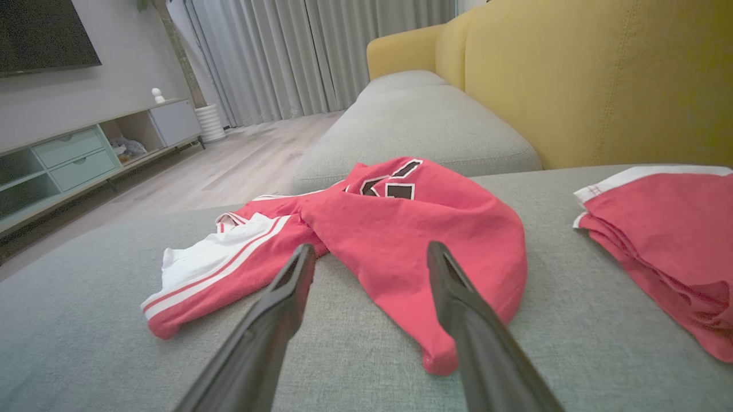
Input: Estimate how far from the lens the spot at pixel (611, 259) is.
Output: ~0.7ft
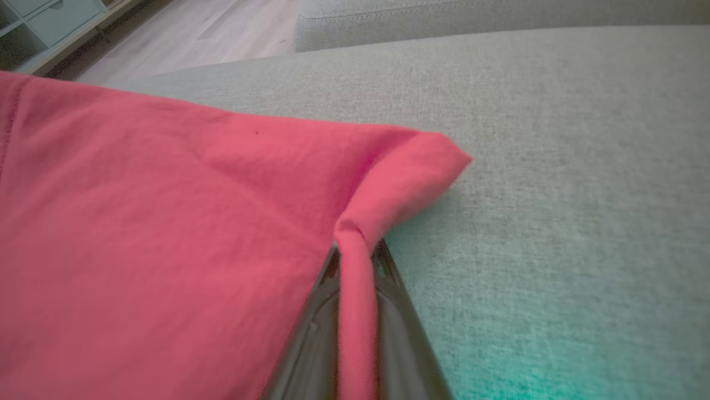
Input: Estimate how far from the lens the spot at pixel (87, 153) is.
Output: ~0.3ft
